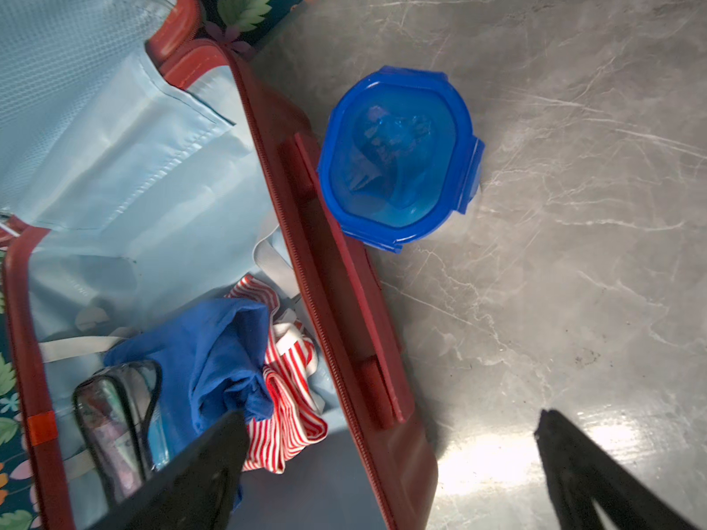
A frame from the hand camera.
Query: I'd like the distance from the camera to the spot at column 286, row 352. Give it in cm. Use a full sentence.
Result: Seen from the camera, the spot at column 286, row 352 lies at a depth of 30.0 cm.
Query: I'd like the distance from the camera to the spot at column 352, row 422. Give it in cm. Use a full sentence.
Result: Seen from the camera, the spot at column 352, row 422 lies at a depth of 18.4 cm.
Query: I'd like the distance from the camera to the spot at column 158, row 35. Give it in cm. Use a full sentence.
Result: Seen from the camera, the spot at column 158, row 35 lies at a depth of 25.4 cm.
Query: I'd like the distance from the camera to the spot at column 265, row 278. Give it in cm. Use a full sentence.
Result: Seen from the camera, the spot at column 265, row 278 lies at a depth of 35.4 cm.
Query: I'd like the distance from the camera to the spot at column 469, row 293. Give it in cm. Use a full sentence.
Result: Seen from the camera, the spot at column 469, row 293 lies at a depth of 26.9 cm.
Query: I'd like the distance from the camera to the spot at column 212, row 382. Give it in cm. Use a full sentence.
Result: Seen from the camera, the spot at column 212, row 382 lies at a depth of 28.8 cm.
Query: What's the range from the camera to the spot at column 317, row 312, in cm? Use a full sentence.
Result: The estimated depth of the spot at column 317, row 312 from the camera is 19.9 cm.
